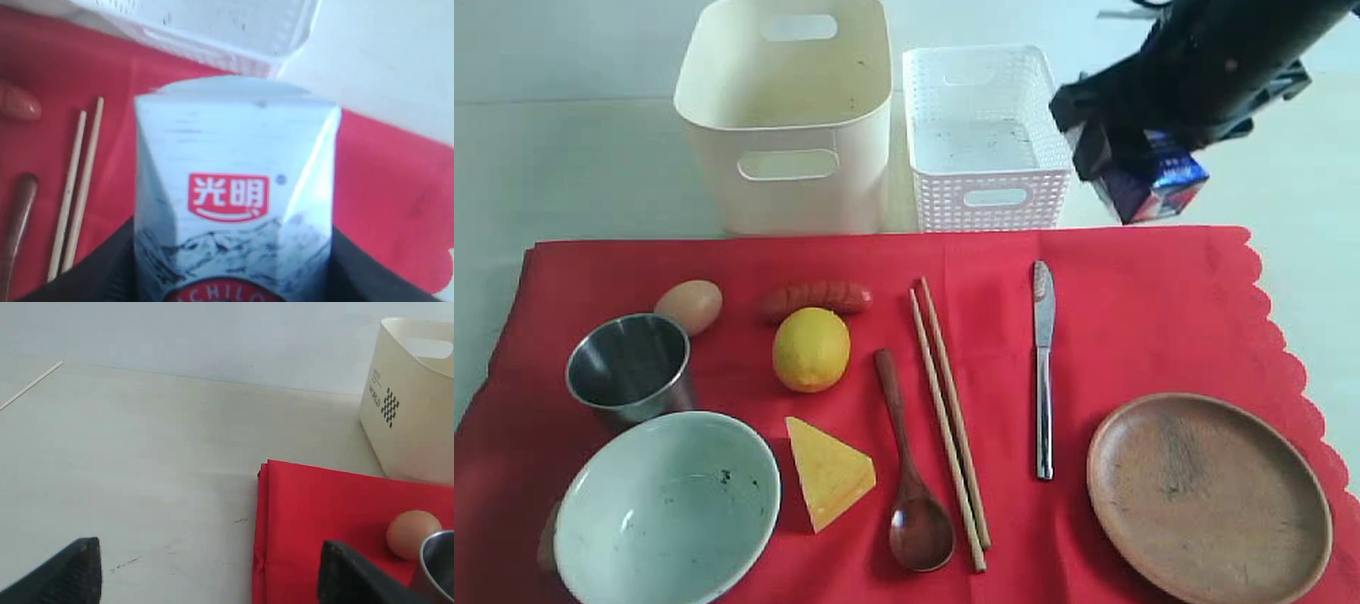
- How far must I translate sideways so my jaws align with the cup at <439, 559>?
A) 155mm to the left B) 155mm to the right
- B)
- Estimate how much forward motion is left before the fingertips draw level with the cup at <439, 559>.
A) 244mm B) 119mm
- B)
